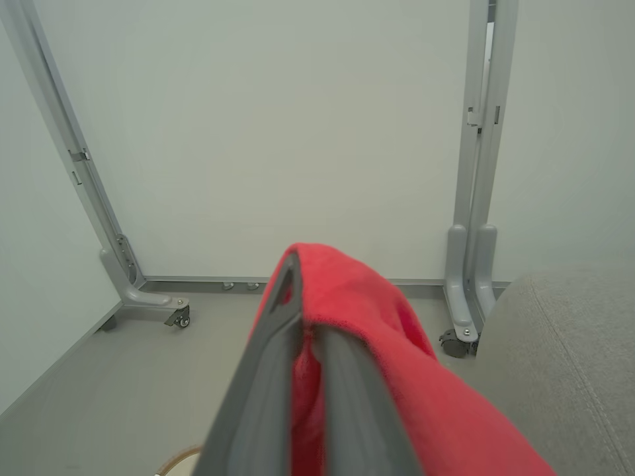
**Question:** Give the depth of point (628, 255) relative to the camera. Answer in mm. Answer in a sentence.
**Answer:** In this image, the depth of point (628, 255) is roughly 755mm.

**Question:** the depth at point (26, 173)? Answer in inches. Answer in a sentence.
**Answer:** In this image, the depth of point (26, 173) is roughly 25.5in.

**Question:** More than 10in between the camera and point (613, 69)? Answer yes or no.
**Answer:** yes

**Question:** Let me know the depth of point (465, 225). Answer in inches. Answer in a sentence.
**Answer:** The range from the camera to point (465, 225) is 31.3in.

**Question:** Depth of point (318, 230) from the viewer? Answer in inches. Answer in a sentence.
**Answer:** The estimated depth of point (318, 230) from the camera is 33.8in.

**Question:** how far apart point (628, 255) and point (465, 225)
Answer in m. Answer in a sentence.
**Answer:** The real-world distance between point (628, 255) and point (465, 225) is approximately 0.362m.

